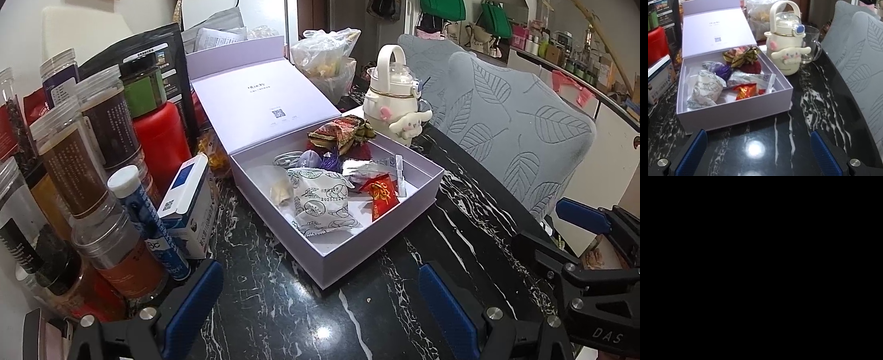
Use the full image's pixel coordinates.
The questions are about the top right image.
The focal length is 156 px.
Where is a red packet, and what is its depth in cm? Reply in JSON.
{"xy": [746, 90], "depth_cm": 30.9}
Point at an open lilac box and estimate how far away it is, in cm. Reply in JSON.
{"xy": [737, 109], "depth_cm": 27.3}
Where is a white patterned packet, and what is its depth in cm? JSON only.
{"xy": [705, 89], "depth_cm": 29.1}
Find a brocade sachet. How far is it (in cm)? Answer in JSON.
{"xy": [741, 55], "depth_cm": 34.8}
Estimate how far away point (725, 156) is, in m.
0.24
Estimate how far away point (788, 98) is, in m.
0.30
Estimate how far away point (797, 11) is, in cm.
36.7
